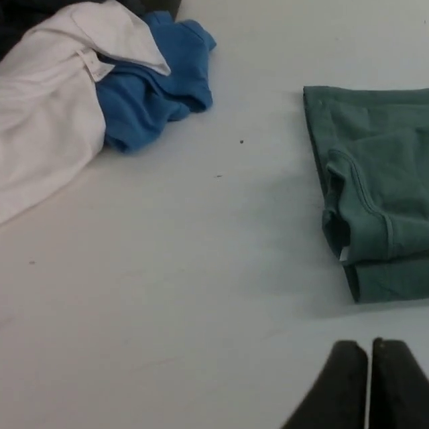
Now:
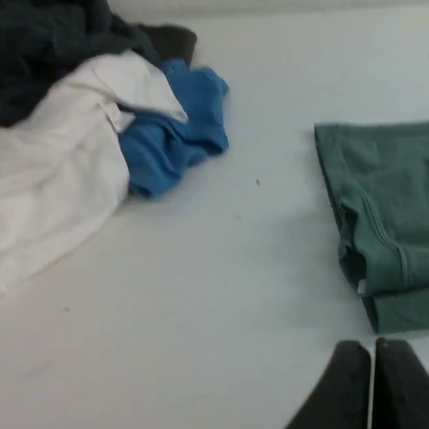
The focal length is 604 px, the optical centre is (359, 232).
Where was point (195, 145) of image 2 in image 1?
[177, 100]
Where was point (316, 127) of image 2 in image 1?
[305, 89]
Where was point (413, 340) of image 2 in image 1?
[394, 311]
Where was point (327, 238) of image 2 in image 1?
[311, 203]
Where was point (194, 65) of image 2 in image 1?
[180, 18]
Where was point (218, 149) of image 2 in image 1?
[201, 106]
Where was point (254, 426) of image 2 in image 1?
[225, 392]
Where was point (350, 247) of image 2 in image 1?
[334, 214]
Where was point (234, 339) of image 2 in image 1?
[208, 302]
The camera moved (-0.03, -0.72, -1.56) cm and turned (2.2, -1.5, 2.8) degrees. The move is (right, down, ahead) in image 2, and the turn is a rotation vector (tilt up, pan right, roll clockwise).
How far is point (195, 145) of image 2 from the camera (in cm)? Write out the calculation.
In image 1: (177, 100)
Lens distortion: small
Corrected for the turn = (177, 100) rotated by (-2.2, 1.5, -2.8) degrees = (190, 134)
Parallax in y = 134 - 145 = -11 px
Pixels from centre = 134 - 232 = -98 px
Depth = (focal length * move down - pixels from centre * move ahead) / parallax = (604 * (-0.72) - (-98) * (-1.56)) / (-11) = (-434.88 - 152.88) / (-11) = -587.76 / (-11) = 53.4 cm
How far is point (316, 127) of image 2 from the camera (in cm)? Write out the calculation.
In image 1: (305, 89)
Lens distortion: small
Corrected for the turn = (305, 89) rotated by (-2.2, 1.5, -2.8) degrees = (315, 116)
Parallax in y = 116 - 127 = -11 px
Pixels from centre = 116 - 232 = -116 px
Depth = (focal length * move down - pixels from centre * move ahead) / parallax = (604 * (-0.72) - (-116) * (-1.56)) / (-11) = (-434.88 - 180.96) / (-11) = -615.84 / (-11) = 56.0 cm
